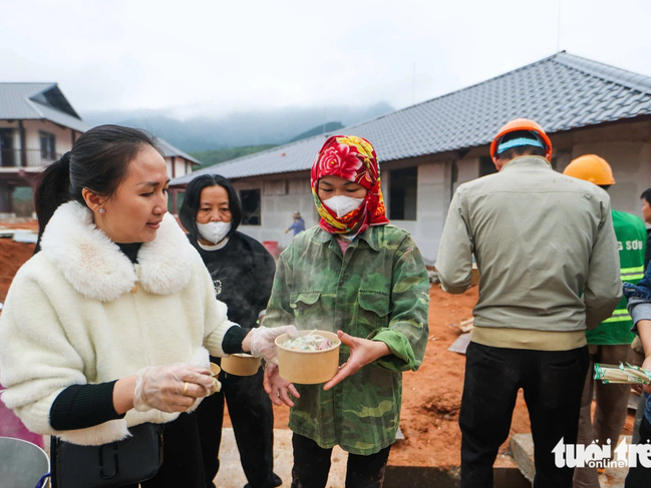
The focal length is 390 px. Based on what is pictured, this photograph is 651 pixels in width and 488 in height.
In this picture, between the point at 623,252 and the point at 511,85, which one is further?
the point at 511,85

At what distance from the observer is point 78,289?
1371 millimetres

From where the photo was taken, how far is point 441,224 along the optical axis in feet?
38.4

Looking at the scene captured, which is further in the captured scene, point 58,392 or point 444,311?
point 444,311

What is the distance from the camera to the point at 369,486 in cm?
198

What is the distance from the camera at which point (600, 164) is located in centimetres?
319

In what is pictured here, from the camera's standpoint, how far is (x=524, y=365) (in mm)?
2472

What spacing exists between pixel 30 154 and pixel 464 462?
35758 mm

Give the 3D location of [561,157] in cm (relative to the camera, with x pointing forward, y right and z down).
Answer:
(920, 548, -201)

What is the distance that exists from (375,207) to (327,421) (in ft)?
3.69

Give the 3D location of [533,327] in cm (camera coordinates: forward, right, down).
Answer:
(245, 129, 52)

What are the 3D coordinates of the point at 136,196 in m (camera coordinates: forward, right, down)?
(1.49, -0.74, -0.19)

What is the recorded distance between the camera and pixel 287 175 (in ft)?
55.1

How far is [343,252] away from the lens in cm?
205

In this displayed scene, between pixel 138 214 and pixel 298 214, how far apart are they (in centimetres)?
1431

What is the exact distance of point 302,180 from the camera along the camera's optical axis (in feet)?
54.0

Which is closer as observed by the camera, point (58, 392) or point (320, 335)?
point (58, 392)

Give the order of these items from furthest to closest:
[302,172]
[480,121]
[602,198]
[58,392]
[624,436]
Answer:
[302,172] → [480,121] → [624,436] → [602,198] → [58,392]

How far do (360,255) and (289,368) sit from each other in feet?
2.29

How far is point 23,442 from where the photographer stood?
2.01 m

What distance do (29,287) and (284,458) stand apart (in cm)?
310

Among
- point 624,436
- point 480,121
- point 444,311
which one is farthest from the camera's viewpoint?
point 480,121

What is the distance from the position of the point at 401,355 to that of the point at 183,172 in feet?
144
